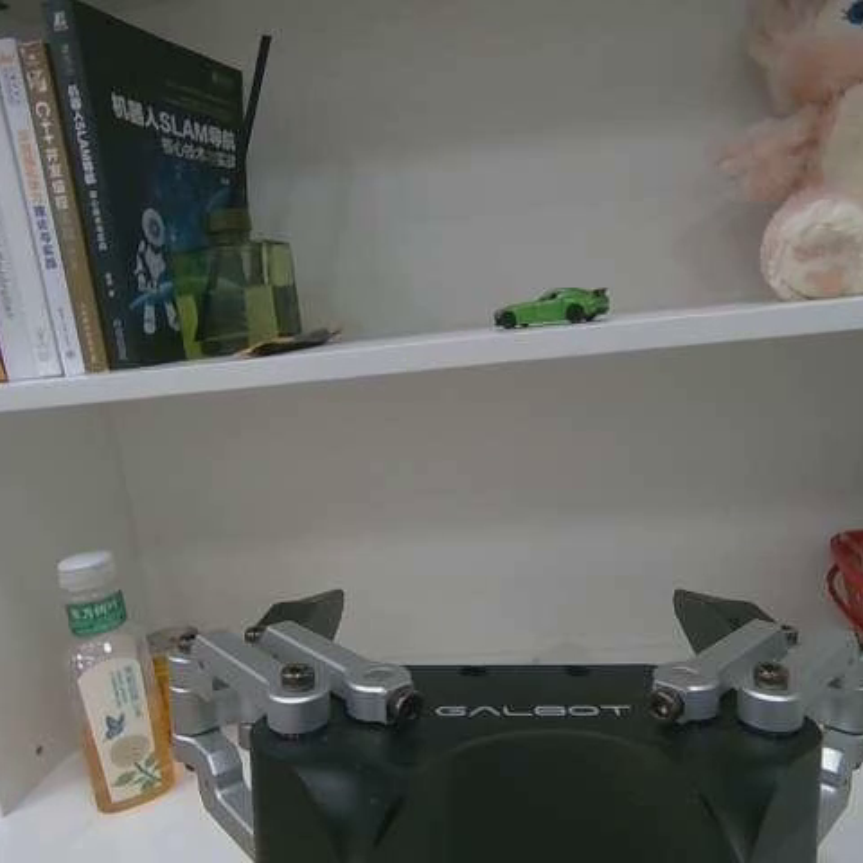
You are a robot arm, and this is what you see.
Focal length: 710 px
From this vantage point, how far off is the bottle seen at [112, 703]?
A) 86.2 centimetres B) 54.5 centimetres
B)
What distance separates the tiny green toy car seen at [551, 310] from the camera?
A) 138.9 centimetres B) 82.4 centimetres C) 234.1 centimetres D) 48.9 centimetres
D)
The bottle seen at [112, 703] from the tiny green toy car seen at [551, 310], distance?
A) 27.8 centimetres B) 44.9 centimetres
B)
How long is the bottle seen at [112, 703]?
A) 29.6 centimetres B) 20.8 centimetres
B)
